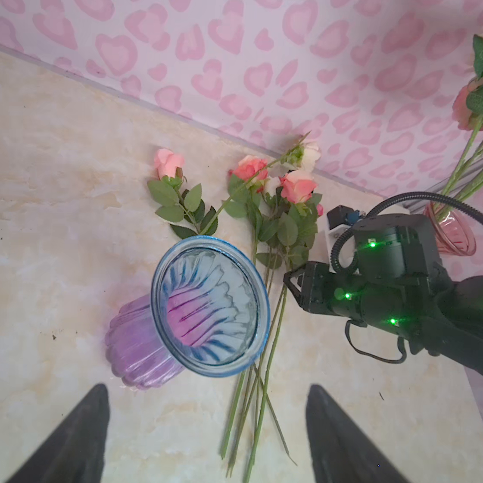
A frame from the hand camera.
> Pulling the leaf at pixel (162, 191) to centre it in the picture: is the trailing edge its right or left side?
left
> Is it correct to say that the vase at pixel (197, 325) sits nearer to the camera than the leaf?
yes
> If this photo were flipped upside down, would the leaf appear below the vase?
yes
